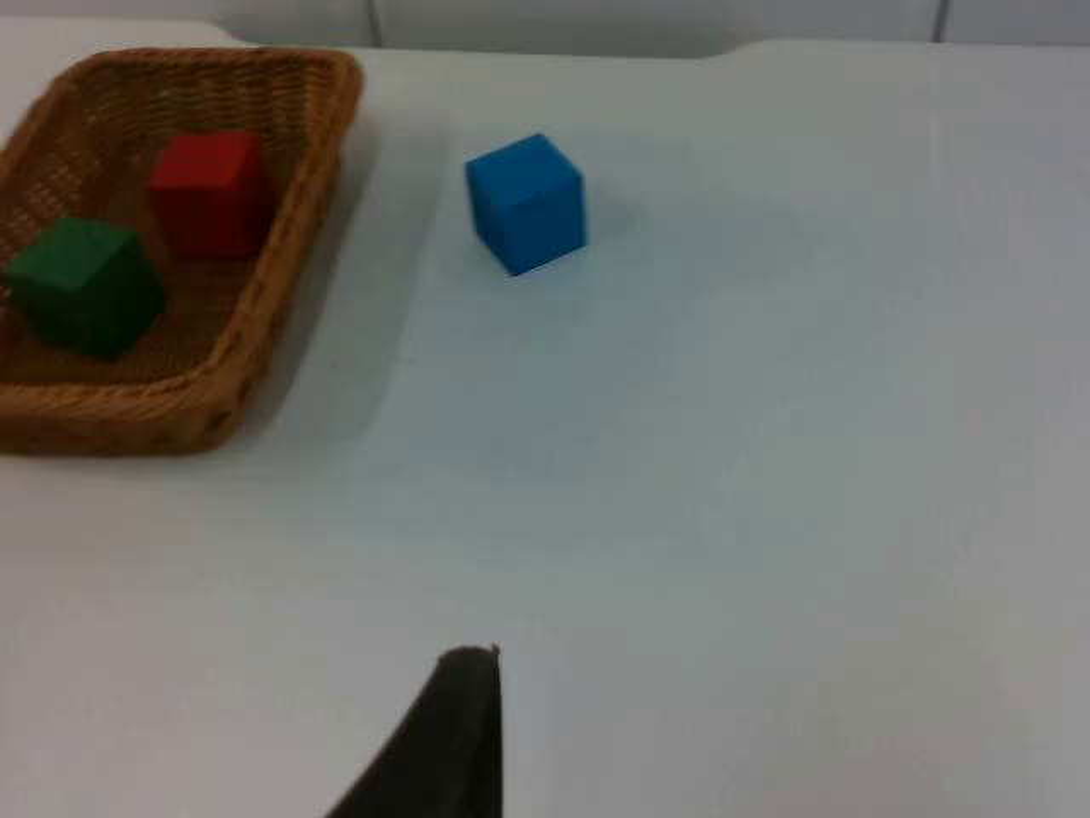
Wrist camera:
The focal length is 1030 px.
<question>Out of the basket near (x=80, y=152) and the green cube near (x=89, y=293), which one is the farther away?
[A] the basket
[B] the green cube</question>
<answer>A</answer>
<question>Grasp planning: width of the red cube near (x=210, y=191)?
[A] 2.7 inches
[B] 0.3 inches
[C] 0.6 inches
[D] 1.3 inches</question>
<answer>A</answer>
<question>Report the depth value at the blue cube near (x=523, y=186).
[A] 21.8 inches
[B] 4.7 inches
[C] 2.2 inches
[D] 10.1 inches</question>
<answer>A</answer>
